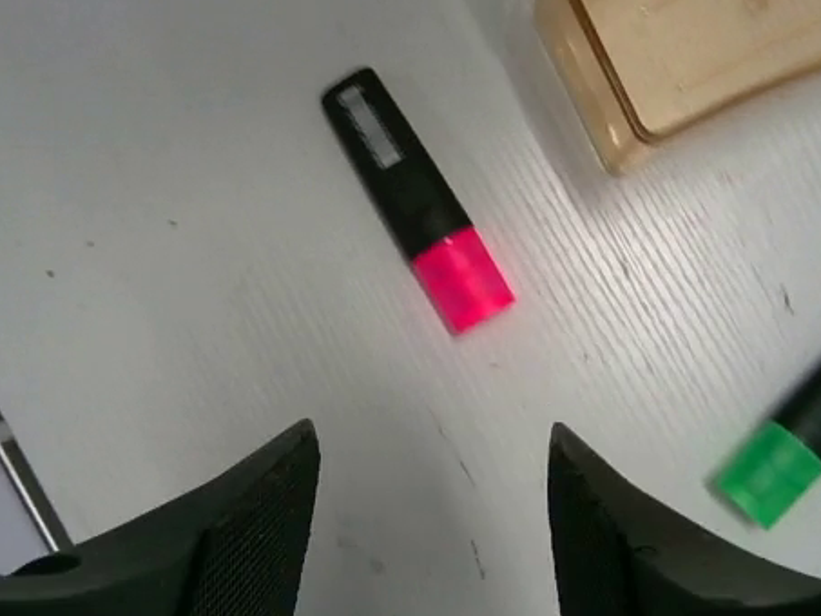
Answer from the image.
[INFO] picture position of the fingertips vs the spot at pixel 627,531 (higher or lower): Higher
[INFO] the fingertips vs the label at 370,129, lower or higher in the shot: Lower
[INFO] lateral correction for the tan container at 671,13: Right
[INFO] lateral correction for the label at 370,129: Left
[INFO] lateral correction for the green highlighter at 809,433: Right
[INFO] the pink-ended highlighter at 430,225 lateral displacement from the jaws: Left by 0.6cm
